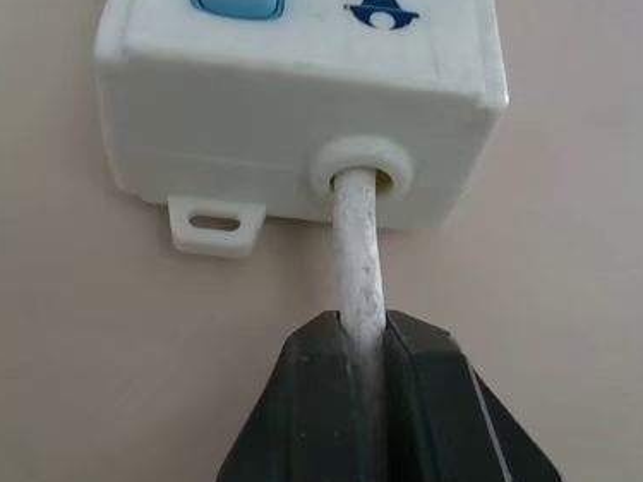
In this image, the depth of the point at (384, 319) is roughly 4 inches.
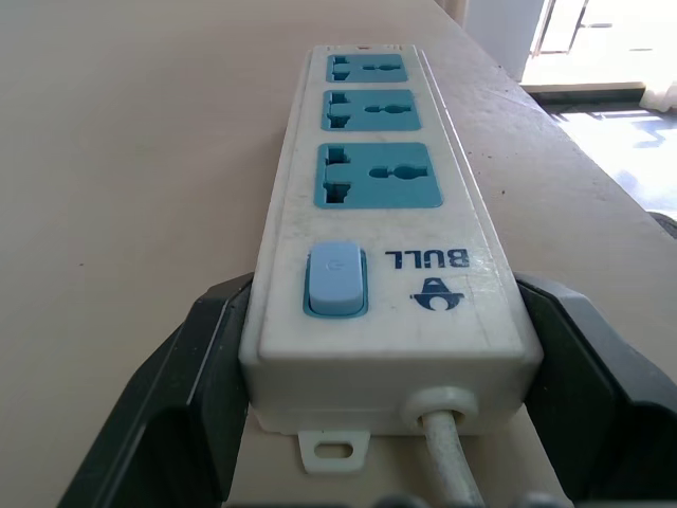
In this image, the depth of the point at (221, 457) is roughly 3 inches.
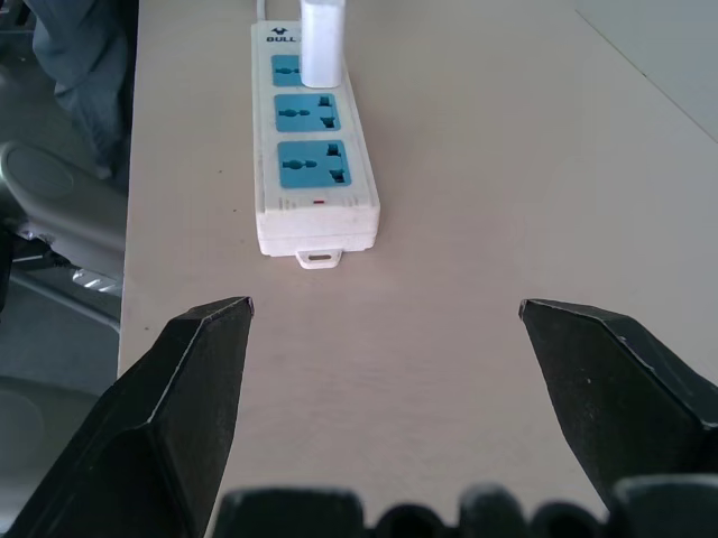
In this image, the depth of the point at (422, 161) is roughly 12 inches.
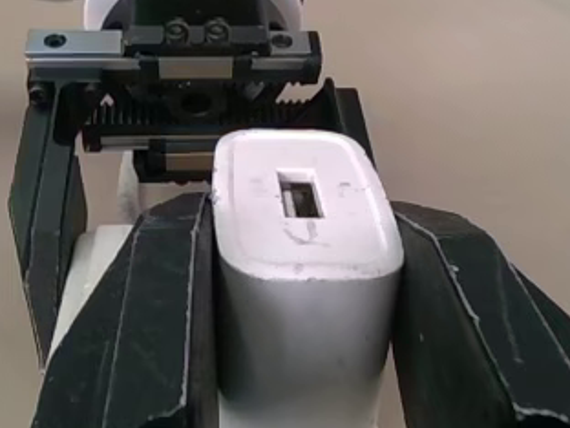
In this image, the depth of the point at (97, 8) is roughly 7 inches.
